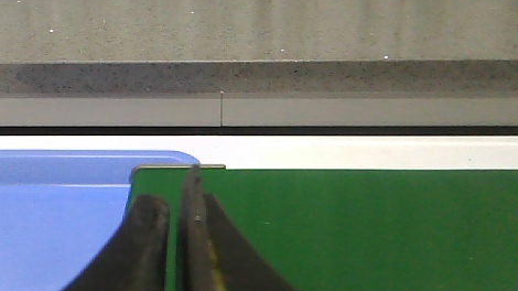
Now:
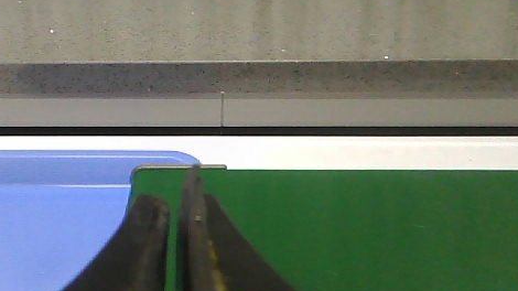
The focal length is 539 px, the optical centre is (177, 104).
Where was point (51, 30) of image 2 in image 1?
[50, 29]
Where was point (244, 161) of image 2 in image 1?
[243, 161]
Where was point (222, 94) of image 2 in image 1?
[221, 93]
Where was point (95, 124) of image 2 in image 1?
[94, 123]
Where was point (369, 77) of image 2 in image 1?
[369, 77]
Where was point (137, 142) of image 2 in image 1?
[136, 142]
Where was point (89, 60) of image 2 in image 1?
[89, 59]
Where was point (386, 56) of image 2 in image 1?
[386, 56]
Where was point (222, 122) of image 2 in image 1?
[221, 122]
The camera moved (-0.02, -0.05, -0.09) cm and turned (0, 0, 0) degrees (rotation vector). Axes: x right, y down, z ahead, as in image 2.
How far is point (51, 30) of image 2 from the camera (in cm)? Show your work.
In image 1: (50, 29)
Lens distortion: small
Without the rotation = (50, 29) rotated by (0, 0, 0) degrees = (50, 29)
Disparity in x = 50 - 51 = -1 px, too small to triangulate
Depth by eye ~ 71.4 cm
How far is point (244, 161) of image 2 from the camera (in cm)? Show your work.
In image 1: (243, 161)
Lens distortion: small
Without the rotation = (243, 161) rotated by (0, 0, 0) degrees = (243, 161)
Disparity in x = 243 - 244 = -1 px, too small to triangulate
Depth by eye ~ 58.9 cm
